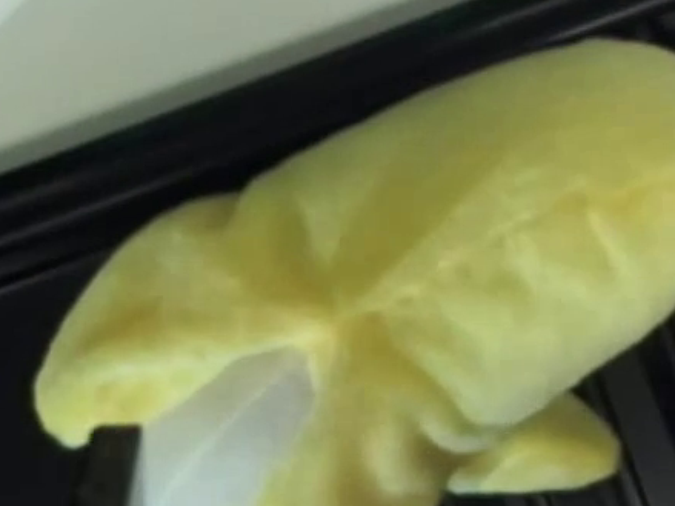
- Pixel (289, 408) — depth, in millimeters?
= 182
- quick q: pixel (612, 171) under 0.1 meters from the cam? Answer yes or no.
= No.
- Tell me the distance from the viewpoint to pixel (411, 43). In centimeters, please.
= 21.3
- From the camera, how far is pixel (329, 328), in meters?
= 0.180
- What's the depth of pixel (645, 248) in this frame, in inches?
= 7.2
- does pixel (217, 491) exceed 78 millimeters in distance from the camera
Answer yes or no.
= Yes.
